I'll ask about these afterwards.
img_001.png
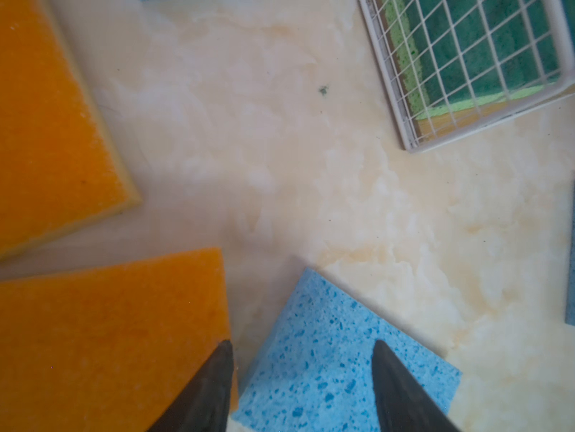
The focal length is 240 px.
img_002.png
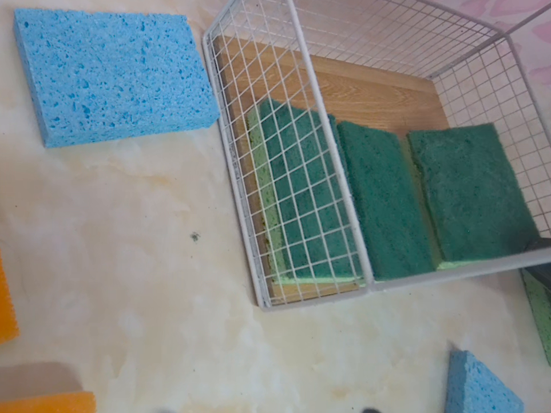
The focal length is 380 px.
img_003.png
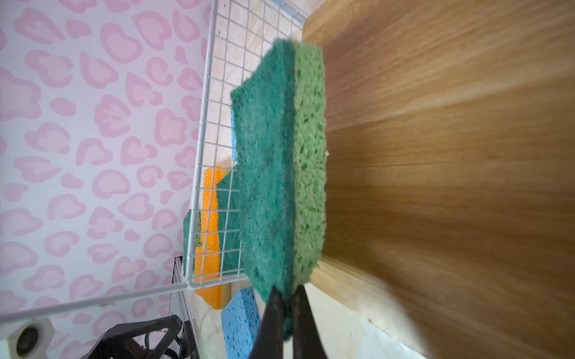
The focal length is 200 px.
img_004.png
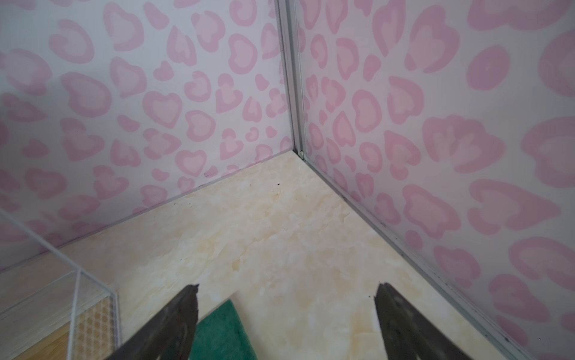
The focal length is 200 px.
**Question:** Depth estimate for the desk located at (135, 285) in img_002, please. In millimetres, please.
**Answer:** 205mm

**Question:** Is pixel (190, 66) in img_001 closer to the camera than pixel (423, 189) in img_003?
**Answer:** nope

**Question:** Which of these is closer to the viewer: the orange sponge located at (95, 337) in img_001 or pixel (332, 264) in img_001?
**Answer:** the orange sponge located at (95, 337) in img_001

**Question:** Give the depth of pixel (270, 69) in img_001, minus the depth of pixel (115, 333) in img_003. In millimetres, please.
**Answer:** -85mm

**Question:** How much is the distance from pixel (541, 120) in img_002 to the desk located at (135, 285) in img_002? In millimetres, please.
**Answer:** 394mm

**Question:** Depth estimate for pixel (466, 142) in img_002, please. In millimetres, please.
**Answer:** 405mm

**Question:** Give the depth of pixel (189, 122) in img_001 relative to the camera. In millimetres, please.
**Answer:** 129mm

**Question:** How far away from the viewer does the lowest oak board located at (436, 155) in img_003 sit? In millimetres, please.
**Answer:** 85mm

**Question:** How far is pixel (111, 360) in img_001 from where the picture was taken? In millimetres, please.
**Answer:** 100mm

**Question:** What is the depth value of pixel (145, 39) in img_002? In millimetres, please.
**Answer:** 241mm

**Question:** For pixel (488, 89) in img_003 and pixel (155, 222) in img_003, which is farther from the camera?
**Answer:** pixel (155, 222) in img_003

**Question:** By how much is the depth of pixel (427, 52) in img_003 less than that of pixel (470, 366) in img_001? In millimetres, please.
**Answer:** 73mm

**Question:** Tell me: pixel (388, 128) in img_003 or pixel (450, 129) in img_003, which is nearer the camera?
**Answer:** pixel (450, 129) in img_003

